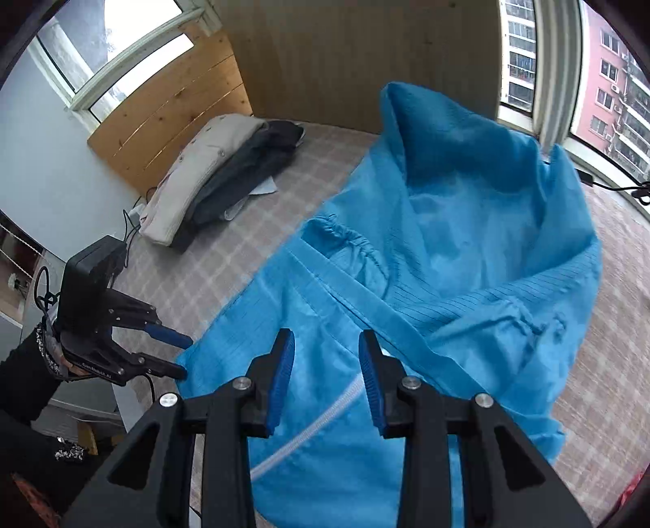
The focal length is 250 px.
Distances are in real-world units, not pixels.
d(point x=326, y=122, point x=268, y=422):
45.5 centimetres
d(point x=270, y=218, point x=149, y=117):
44.9 centimetres
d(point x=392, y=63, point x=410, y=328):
31.2 centimetres
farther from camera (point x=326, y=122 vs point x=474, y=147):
Point x=326, y=122
